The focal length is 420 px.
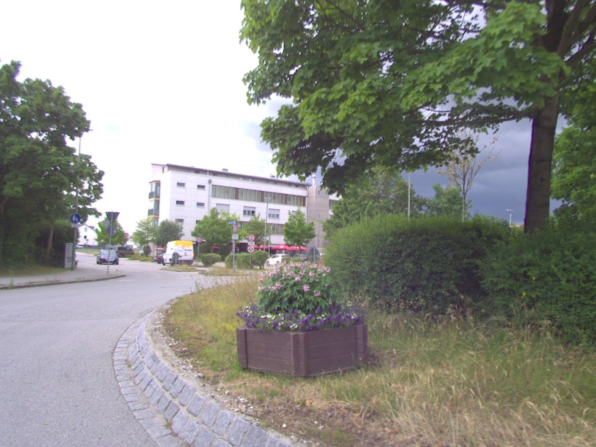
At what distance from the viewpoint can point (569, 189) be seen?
41.2 feet

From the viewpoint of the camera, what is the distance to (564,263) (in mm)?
4781

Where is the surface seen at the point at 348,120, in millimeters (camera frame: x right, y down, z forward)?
(503, -995, 4191)

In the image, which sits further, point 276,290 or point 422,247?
point 276,290

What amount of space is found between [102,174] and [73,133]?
7.57 m

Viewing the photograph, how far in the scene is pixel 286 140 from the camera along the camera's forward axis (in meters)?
5.23

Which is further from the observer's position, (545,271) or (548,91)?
(545,271)

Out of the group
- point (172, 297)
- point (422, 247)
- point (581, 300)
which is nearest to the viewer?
point (581, 300)

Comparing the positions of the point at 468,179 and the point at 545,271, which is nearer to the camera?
the point at 545,271

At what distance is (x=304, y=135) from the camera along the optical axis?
5.14m

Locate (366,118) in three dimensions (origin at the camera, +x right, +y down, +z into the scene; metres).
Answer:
(0.61, -0.90, 3.73)

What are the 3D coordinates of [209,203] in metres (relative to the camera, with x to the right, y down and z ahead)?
(-14.65, -3.15, 70.03)

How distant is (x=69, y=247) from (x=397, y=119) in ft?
88.7

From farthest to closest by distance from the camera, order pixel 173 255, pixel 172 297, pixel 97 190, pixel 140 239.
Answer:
pixel 140 239 > pixel 173 255 > pixel 97 190 > pixel 172 297

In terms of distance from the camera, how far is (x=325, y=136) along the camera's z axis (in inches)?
219

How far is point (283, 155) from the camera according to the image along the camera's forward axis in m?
6.00

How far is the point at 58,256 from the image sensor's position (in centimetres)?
2839

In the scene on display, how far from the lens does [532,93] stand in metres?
3.68

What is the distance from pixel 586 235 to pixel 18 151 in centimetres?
1937

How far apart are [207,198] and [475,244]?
65.1 metres

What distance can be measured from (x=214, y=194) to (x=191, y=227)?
6.97 m

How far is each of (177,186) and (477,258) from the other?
6913 centimetres

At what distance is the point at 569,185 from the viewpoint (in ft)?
41.5
